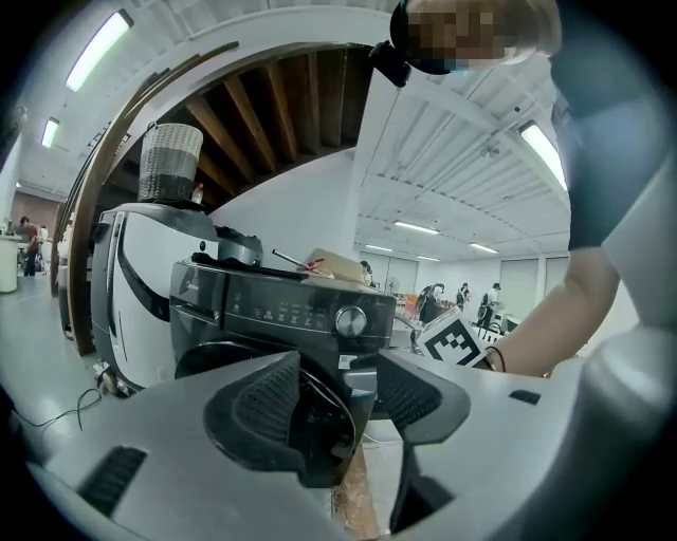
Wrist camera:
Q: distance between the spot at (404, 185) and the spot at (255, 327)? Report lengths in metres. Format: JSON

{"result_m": 3.038}

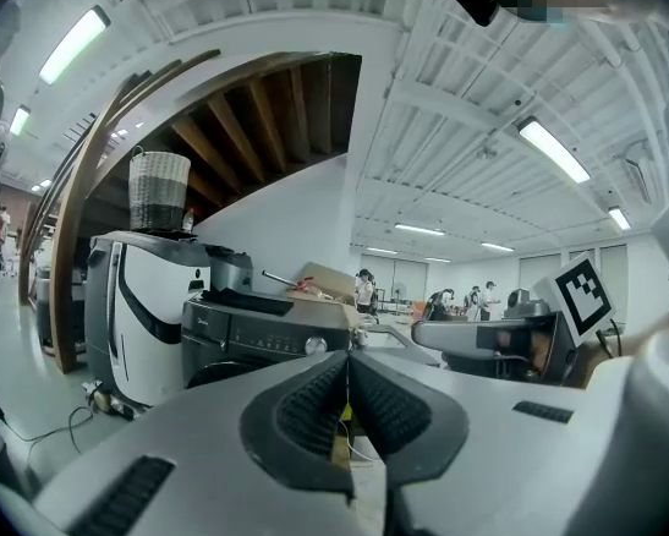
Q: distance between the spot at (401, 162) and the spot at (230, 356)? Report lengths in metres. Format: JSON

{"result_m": 2.660}

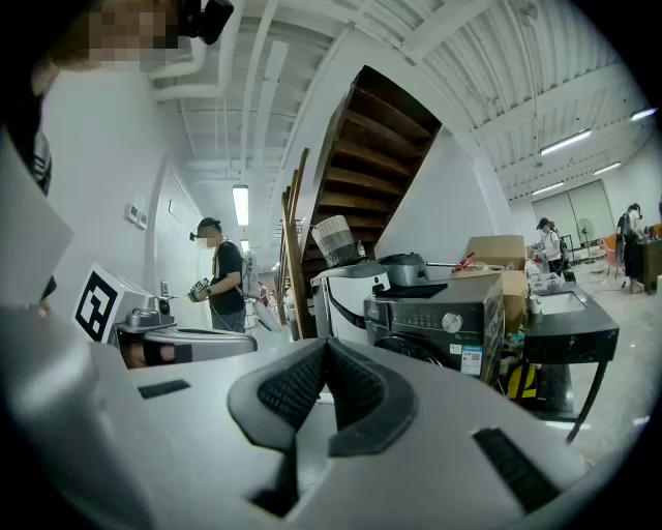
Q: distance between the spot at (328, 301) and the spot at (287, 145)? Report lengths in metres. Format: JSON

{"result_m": 1.614}

